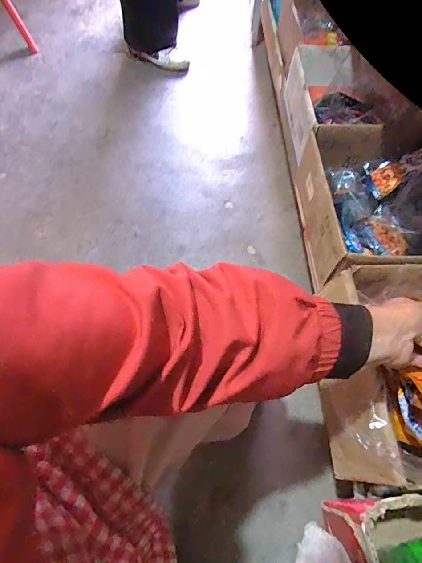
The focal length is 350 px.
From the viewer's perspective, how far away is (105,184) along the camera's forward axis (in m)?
0.98

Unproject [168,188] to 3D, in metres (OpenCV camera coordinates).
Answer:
(-0.116, -0.256, 0.968)

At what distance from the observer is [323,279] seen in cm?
58.2

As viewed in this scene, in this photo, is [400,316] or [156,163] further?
[156,163]

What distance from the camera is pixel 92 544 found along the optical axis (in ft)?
1.01

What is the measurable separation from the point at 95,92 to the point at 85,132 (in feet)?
0.52

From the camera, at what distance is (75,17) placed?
126.1 centimetres

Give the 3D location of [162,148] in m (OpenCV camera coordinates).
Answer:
(-0.144, -0.391, 1.037)

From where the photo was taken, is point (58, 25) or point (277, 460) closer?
point (277, 460)

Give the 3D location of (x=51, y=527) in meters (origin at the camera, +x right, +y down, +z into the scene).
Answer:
(-0.128, 0.198, 0.283)

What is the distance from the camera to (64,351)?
0.553 ft

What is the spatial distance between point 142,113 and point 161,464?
1024mm

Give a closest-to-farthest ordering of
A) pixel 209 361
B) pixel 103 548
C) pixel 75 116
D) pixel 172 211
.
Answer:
pixel 209 361 → pixel 103 548 → pixel 172 211 → pixel 75 116

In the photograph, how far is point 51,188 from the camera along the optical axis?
97.4 centimetres

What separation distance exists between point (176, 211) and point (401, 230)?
539 mm

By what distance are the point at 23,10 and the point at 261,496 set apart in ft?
5.42

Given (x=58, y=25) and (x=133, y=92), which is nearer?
(x=133, y=92)

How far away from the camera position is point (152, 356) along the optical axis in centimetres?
24.0

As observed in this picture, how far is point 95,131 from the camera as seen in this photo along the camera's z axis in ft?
3.36

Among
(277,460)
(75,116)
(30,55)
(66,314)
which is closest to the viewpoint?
(66,314)

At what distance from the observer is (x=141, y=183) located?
98.5 centimetres

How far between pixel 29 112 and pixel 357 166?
97.3cm

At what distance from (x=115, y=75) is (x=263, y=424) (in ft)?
3.61
